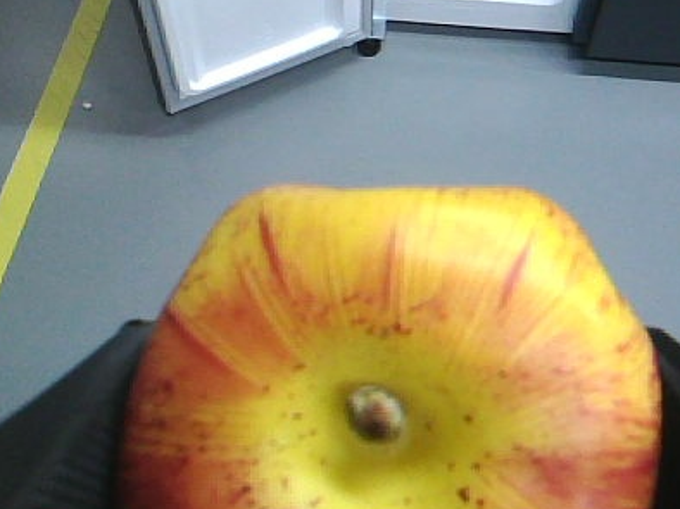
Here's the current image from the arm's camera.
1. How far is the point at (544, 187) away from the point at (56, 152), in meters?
0.790 m
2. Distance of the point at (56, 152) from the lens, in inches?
55.4 in
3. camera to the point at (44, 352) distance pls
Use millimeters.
1224 mm
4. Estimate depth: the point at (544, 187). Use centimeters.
135.0 cm
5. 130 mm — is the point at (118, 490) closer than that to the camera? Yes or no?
Yes
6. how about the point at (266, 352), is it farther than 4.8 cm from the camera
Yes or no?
Yes
